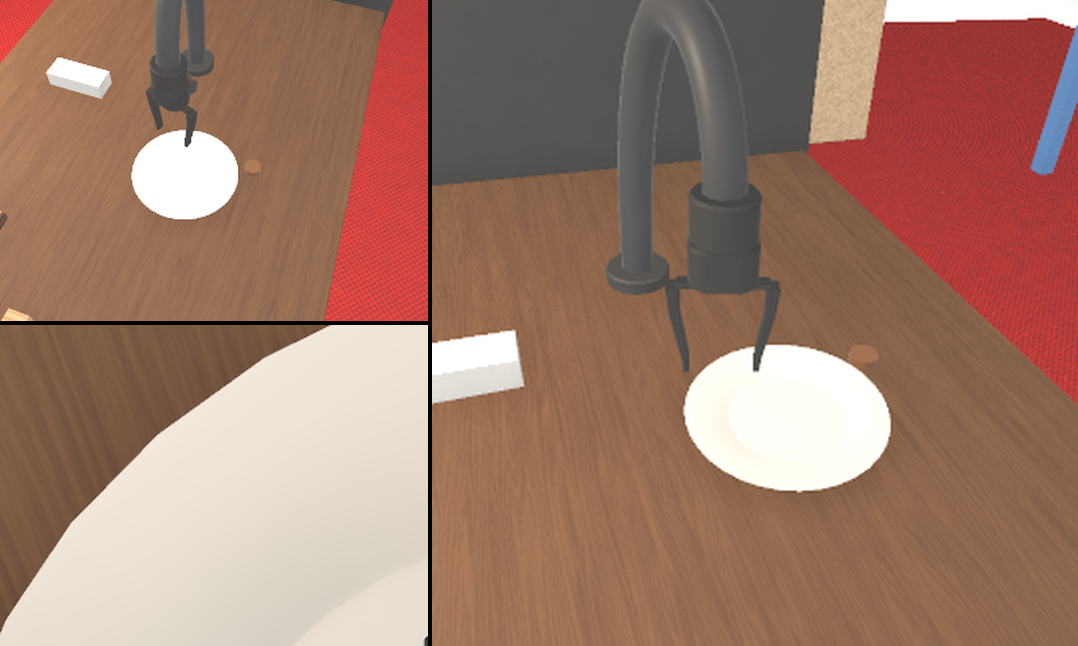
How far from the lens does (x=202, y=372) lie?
12.0cm

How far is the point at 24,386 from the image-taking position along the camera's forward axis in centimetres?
11.7

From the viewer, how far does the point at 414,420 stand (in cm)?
11.3

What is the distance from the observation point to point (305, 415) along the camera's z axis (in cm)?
11.0

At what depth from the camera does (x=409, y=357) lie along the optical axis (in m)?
0.108

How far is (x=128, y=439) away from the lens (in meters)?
0.121

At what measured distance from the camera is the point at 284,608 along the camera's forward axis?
127mm

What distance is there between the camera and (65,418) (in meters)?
0.119
